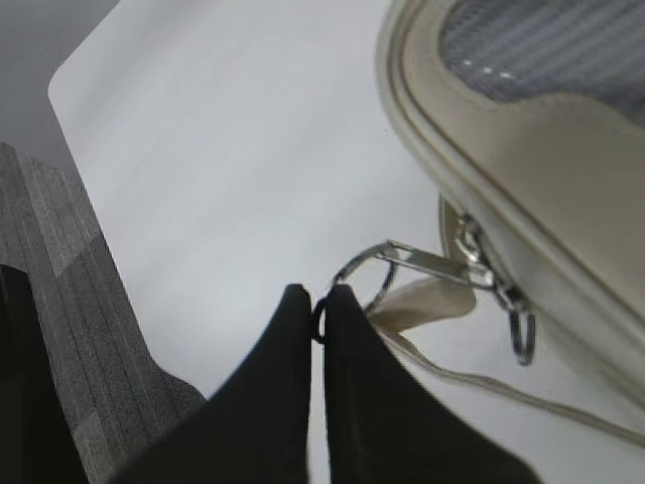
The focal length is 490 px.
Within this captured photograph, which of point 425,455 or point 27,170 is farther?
point 27,170

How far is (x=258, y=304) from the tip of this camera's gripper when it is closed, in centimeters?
17.7

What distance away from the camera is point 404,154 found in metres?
0.27

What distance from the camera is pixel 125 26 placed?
1.517 ft

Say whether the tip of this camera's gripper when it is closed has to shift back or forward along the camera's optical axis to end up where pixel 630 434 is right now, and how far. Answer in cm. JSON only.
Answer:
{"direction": "forward", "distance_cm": 6.7}

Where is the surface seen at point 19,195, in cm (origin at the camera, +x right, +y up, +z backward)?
(-112.3, 10.5, -183.7)

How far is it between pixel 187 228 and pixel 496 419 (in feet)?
0.75

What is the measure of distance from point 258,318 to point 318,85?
152mm

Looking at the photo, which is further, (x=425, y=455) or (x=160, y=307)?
(x=160, y=307)

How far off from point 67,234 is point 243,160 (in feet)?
4.96

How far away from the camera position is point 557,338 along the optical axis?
20.1cm

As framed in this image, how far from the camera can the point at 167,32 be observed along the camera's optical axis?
42.5cm

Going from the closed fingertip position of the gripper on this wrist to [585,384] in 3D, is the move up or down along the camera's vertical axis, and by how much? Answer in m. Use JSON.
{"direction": "down", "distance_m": 0.037}

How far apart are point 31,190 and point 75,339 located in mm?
665

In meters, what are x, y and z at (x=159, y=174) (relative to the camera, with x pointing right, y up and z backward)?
(-0.125, 0.037, -0.375)

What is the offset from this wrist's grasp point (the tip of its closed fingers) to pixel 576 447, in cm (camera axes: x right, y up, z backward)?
(9.9, -6.2, -7.3)

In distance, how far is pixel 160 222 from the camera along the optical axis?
14.10 inches

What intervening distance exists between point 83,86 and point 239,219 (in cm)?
25.9

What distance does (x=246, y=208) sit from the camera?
0.32 m

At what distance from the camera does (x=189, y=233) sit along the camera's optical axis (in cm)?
34.0

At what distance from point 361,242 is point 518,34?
128 mm

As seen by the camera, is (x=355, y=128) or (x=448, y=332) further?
(x=355, y=128)

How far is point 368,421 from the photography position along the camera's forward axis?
0.07 metres

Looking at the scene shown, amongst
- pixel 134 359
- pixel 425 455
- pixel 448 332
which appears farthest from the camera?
pixel 134 359

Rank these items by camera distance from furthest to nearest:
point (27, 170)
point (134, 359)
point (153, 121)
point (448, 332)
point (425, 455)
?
point (27, 170) → point (134, 359) → point (153, 121) → point (448, 332) → point (425, 455)

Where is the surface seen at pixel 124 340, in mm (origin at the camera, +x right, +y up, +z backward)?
(-548, -319, -1362)

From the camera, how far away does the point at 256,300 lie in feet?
0.96
